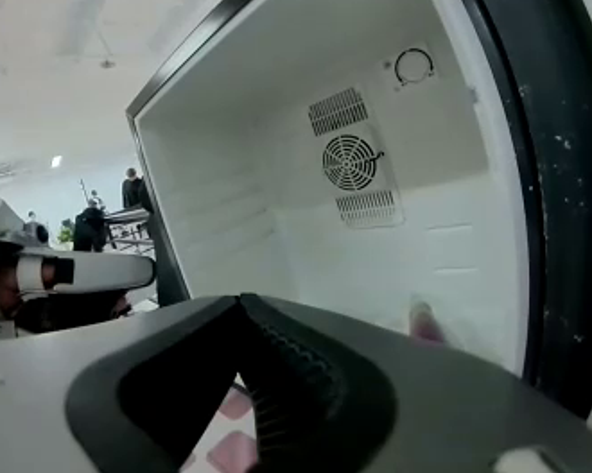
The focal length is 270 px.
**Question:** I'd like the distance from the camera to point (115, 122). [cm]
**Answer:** 366.5 cm

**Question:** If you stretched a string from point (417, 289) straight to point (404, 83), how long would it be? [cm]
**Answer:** 30.0 cm

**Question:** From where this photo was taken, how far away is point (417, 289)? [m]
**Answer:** 0.425 m

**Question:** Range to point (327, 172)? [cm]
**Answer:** 42.9 cm

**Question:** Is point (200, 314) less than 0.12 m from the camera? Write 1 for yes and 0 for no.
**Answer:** 1

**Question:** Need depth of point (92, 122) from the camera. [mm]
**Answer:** 3394 mm

